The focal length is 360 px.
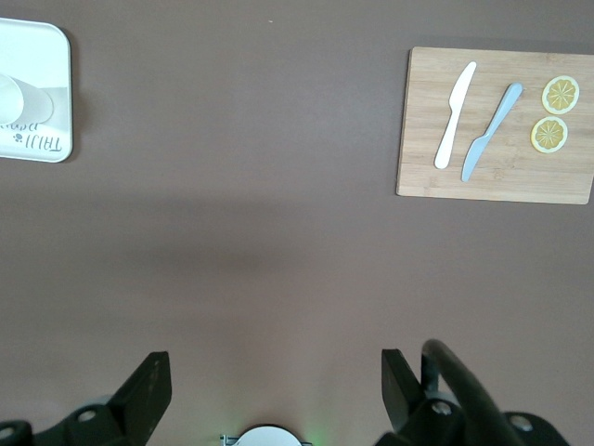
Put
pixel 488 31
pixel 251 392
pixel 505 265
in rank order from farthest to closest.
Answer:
pixel 251 392 → pixel 505 265 → pixel 488 31

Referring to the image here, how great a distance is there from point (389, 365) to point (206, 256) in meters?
0.557

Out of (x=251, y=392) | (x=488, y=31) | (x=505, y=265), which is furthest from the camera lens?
(x=251, y=392)

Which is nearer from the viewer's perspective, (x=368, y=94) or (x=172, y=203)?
(x=368, y=94)

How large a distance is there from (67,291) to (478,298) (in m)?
0.768

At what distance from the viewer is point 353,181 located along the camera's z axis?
2.044 ft

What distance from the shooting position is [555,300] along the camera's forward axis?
661 mm

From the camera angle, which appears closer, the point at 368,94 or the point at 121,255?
the point at 368,94

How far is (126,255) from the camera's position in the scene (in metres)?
0.653

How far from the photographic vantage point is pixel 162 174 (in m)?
0.624

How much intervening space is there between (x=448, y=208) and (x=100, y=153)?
614 millimetres

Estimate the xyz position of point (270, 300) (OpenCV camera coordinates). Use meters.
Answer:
(-0.053, 0.141, 0.668)

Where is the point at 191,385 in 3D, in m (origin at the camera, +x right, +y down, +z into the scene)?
(-0.212, 0.317, 0.705)

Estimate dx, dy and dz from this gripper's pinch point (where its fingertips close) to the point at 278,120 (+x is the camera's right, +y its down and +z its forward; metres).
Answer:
(-0.023, -0.235, 0.440)

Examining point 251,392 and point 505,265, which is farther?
point 251,392

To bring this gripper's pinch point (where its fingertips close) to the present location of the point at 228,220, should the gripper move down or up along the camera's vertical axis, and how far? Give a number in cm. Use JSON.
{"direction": "up", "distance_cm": 6.7}

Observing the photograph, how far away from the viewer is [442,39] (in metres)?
0.576

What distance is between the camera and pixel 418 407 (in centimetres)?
10.9

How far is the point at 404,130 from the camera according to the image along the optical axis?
597 millimetres

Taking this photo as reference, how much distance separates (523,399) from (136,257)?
2.610 ft

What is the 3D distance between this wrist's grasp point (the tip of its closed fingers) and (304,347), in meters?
0.551

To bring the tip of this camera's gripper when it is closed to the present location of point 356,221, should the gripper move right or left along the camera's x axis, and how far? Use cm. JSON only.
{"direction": "right", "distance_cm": 11.3}

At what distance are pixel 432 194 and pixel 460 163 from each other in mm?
70

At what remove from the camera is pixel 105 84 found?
23.44 inches

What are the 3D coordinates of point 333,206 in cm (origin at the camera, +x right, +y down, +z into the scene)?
(6.1, -3.1, 63.2)

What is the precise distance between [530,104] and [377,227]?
31.8 centimetres

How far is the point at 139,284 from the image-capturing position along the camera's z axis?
66.4 cm
